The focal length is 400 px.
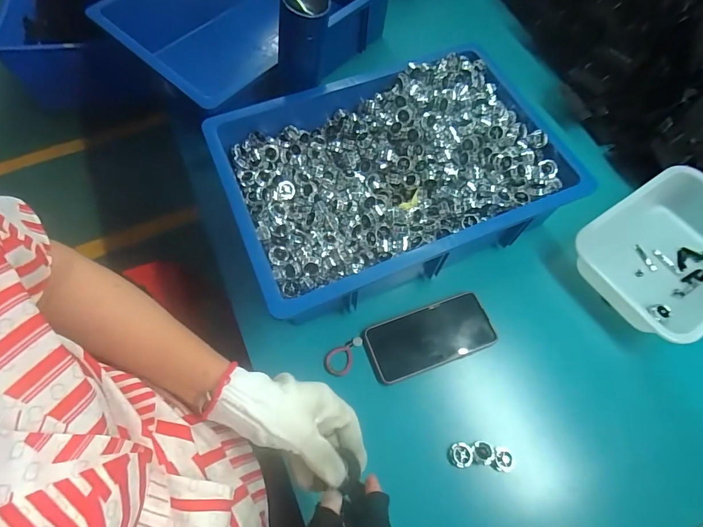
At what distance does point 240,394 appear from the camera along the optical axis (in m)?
0.340

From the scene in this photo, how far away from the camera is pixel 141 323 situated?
344mm

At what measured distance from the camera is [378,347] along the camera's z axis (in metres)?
0.536

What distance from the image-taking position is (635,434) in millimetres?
523

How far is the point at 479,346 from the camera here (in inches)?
21.22

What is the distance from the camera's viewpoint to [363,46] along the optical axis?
2.682ft

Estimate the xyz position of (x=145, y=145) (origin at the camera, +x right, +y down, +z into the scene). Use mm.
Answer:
(-916, -523, 1765)

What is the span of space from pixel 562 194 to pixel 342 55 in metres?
0.542

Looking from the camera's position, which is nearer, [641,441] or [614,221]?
[641,441]

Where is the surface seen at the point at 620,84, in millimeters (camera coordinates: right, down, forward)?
(478, -318, 706)

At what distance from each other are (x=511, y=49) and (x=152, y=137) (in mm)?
1501

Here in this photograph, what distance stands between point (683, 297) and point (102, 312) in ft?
2.509

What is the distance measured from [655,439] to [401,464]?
0.334m

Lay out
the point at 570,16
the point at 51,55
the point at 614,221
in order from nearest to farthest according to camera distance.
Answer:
1. the point at 614,221
2. the point at 570,16
3. the point at 51,55

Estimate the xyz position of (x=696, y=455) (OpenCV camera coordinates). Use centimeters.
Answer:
(43.7, 24.4, 50.4)

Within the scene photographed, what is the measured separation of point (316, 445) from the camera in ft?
1.141

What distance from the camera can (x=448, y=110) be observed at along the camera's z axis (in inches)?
23.58

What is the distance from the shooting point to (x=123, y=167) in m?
1.840

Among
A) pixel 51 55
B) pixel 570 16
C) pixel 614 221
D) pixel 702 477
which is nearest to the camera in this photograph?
pixel 702 477

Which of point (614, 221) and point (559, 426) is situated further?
point (614, 221)

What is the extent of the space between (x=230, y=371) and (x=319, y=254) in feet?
0.644

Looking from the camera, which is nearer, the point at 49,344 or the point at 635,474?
the point at 49,344

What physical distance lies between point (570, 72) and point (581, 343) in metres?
0.508
